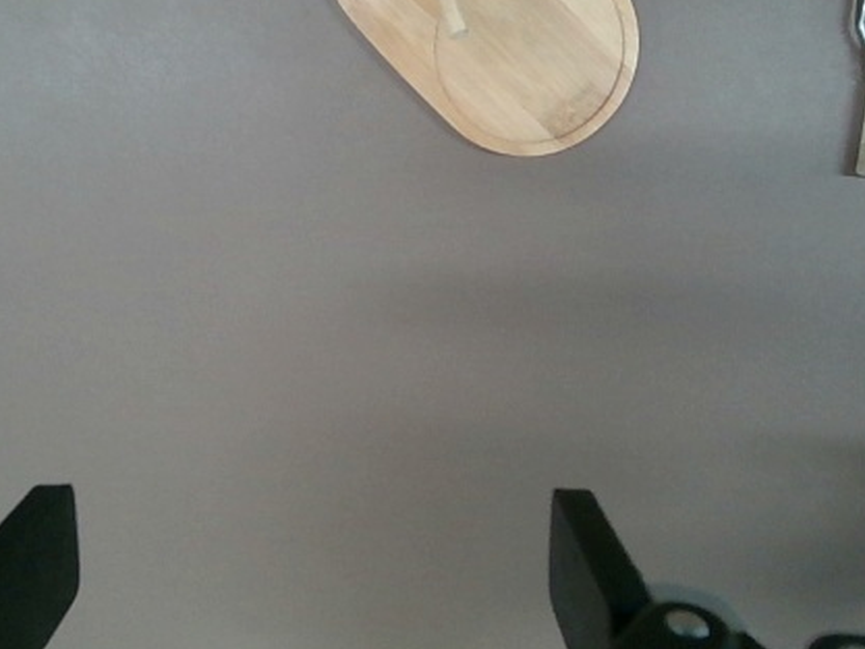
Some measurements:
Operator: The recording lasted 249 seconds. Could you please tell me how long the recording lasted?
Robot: 249 seconds
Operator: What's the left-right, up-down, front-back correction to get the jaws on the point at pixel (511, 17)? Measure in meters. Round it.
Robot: Right: 0.10 meters, then up: 0.17 meters, then forward: 0.35 meters
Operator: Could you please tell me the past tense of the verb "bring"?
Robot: Brought
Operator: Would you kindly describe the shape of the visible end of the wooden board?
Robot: Rounded
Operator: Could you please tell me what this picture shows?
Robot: A mostly empty grey surface seen from above, with part of a light wooden item at the top, another object at the right edge and dark gripper fingers at the bottom.
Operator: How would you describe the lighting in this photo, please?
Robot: Dim and fairly even, with soft shadows
